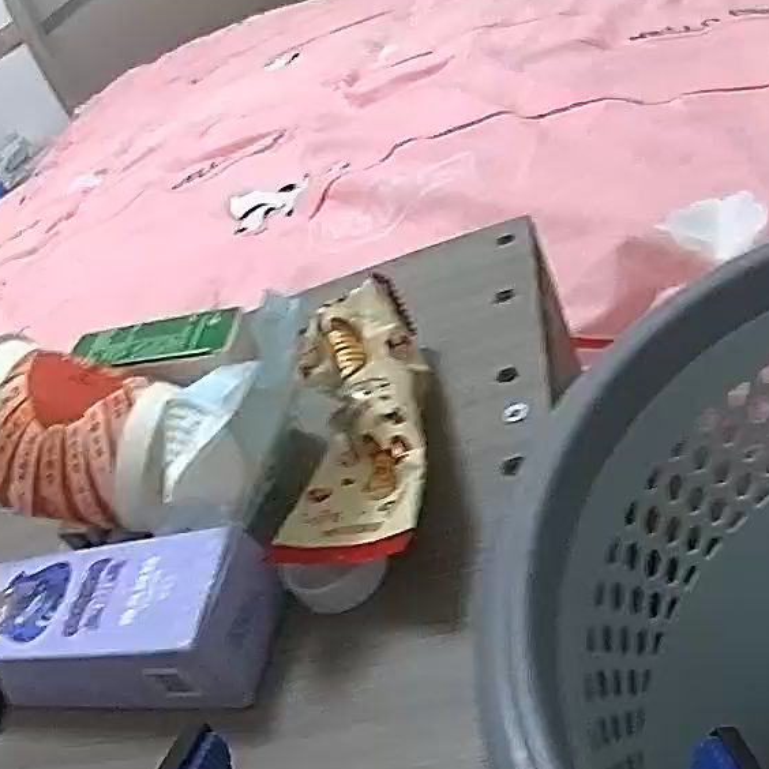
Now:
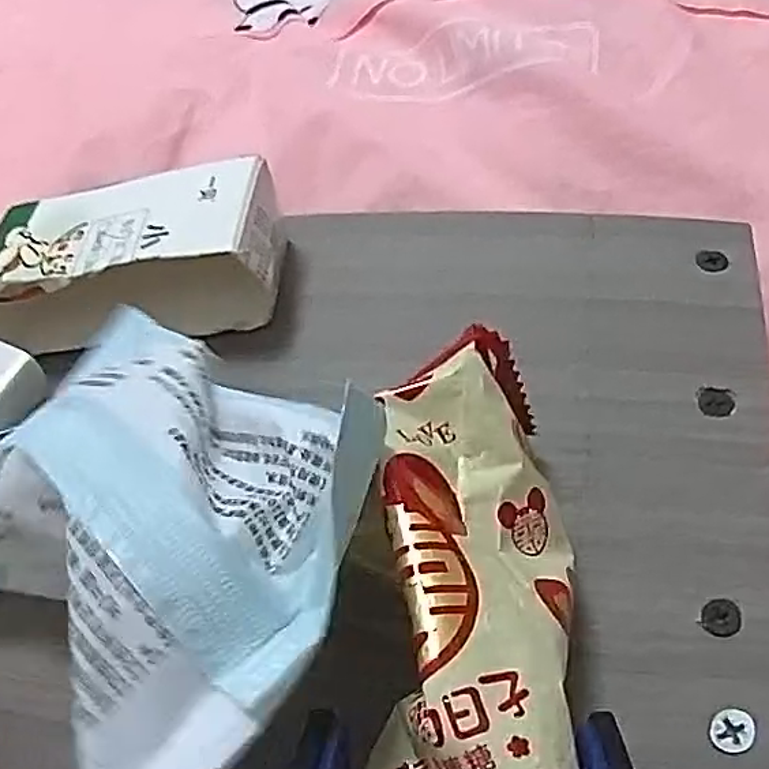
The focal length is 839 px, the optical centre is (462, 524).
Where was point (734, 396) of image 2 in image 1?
[513, 290]
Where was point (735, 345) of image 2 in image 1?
[518, 271]
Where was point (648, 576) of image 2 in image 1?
[471, 373]
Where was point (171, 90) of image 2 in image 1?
[201, 283]
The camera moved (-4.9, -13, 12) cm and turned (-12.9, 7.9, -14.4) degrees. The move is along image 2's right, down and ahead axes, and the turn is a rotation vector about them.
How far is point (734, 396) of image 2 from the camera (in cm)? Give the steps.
Match in image 1: (513, 290)
Lens distortion: too large to triangulate
Estimated depth ≈ 17.6 cm
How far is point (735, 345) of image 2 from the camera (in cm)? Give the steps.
Match in image 1: (518, 271)
Lens distortion: too large to triangulate
Estimated depth ≈ 18.3 cm
